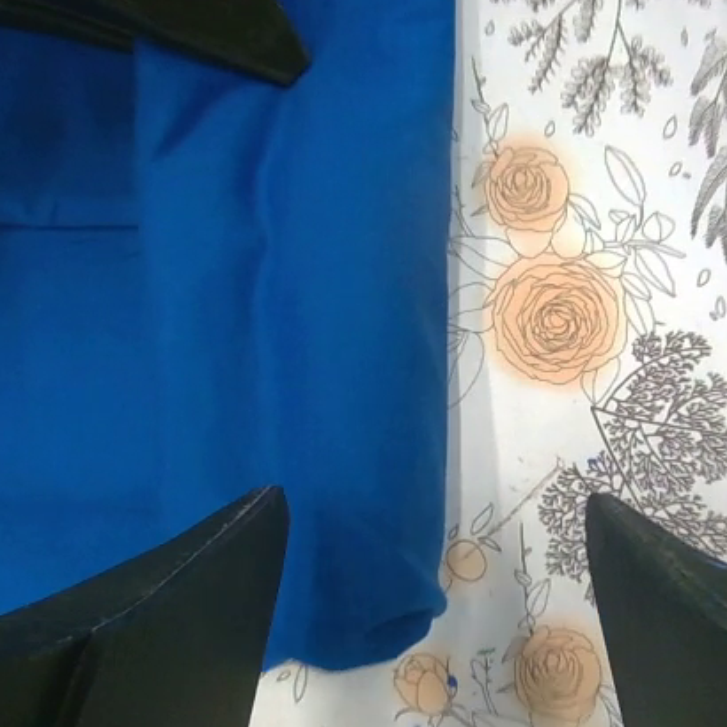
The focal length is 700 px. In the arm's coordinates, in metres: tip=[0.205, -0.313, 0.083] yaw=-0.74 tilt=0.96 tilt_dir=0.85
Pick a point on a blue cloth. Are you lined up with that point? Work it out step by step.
Blue cloth: pixel (167, 265)
Spot straight below the gripper: (439, 501)
Gap right in the picture ≈ -0.075 m
Gap up in the picture ≈ 0.064 m
Picture right, in the arm's axes = (cos(yaw), sin(yaw)) = (cos(-0.74), sin(-0.74)) = (0.738, -0.674)
Picture up, in the arm's axes = (-sin(yaw), cos(yaw)) = (0.674, 0.738)
Move = gap right × picture right + gap up × picture up = -0.075 × (0.738, -0.674) + 0.064 × (0.674, 0.738) = (-0.012, 0.098) m
New position = tip + move = (0.205, -0.313) + (-0.012, 0.098) = (0.193, -0.215) m
Distance to move = √((-0.012)² + 0.098²) = 0.099 m
Lined up (within 0.02 m)? 0.099 ≥ 0.02, so no
